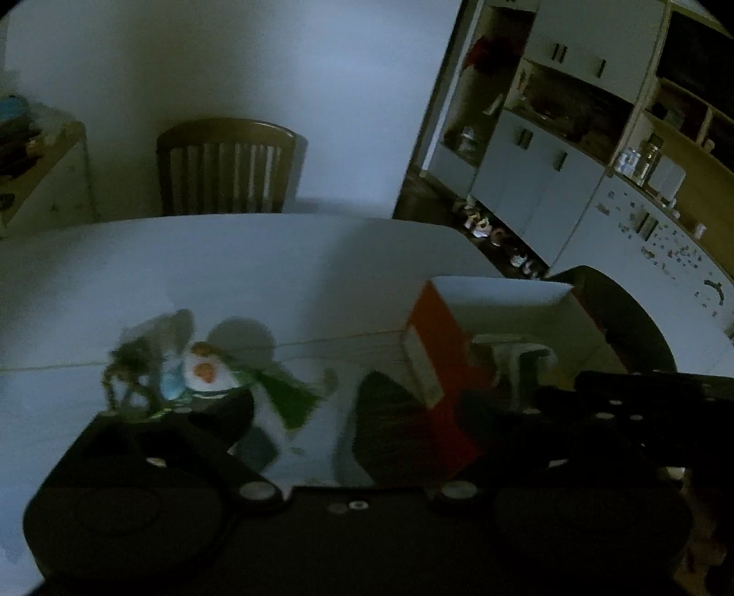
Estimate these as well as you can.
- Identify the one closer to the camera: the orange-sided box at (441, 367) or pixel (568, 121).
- the orange-sided box at (441, 367)
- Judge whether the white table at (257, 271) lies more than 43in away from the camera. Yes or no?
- no
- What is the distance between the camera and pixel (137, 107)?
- ~30.4in
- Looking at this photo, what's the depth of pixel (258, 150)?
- ~39.6in
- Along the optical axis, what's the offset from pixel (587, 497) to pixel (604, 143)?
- ~58.9in
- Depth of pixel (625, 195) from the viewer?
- ~55.5in
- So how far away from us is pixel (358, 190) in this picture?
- ~54.1in
